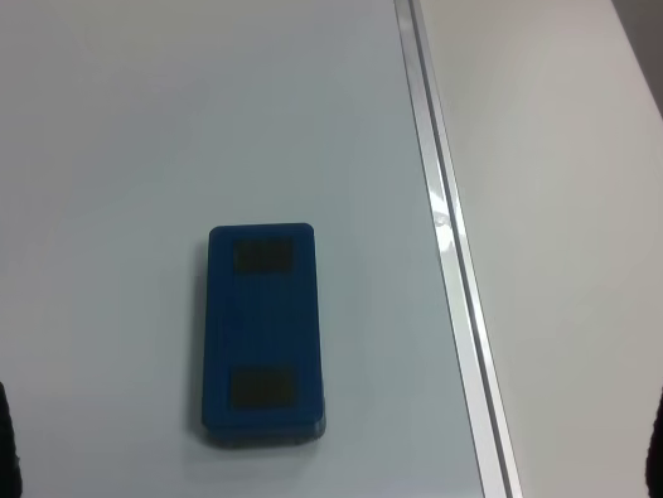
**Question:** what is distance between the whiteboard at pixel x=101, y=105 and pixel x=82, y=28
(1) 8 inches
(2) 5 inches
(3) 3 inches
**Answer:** 3

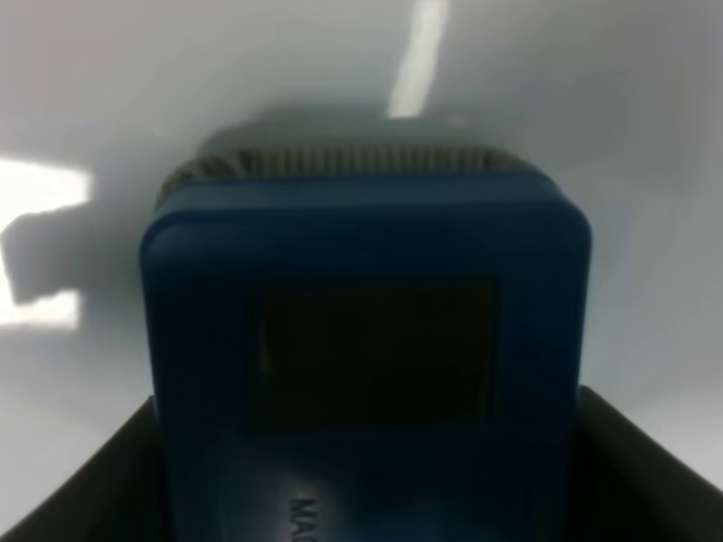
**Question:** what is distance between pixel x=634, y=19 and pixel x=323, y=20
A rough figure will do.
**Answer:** 2 inches.

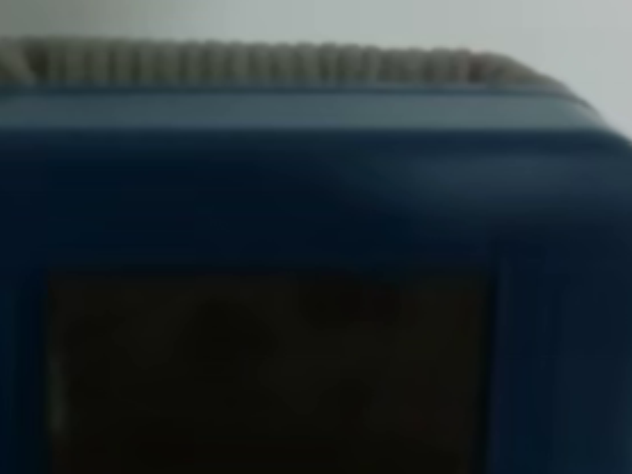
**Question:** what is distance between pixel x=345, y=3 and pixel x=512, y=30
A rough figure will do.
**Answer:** 1 inch.

